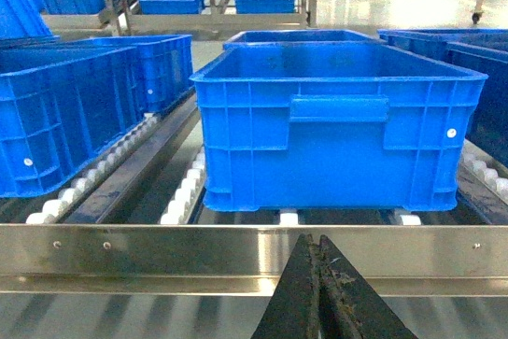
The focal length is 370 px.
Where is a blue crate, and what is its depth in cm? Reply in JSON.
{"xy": [351, 124], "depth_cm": 41.2}
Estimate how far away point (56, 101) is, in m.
0.527
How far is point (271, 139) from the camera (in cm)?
42.1
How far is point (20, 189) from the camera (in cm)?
49.4
